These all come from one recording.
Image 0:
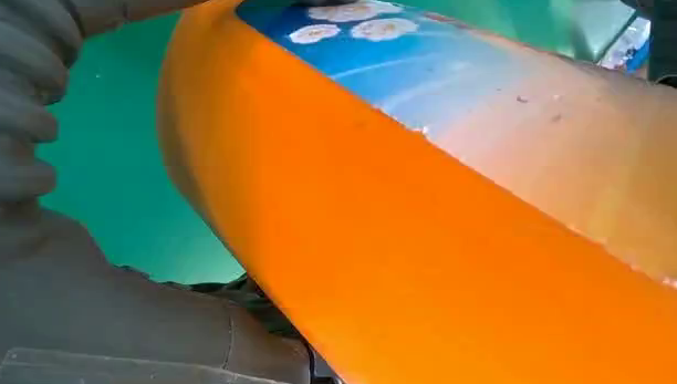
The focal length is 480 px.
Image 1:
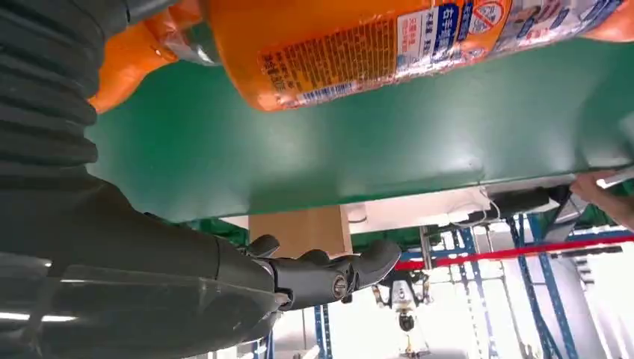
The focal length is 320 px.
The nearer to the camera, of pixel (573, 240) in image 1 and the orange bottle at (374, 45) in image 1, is the orange bottle at (374, 45) in image 1.
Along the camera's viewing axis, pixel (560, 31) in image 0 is 552 millimetres out.
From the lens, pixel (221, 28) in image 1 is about 131 millimetres away.
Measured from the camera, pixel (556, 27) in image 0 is 541 millimetres away.
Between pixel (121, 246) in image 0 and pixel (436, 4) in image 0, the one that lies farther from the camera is pixel (436, 4) in image 0.
